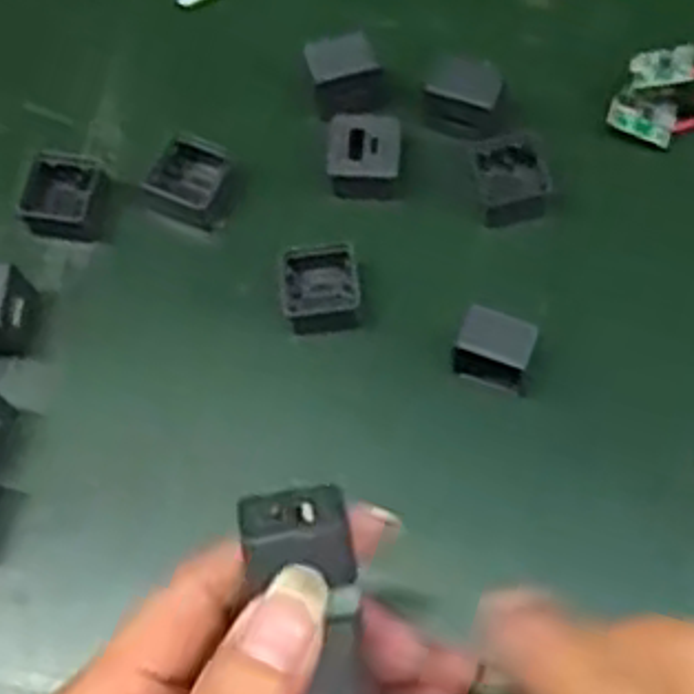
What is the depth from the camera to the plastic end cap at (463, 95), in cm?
43.0
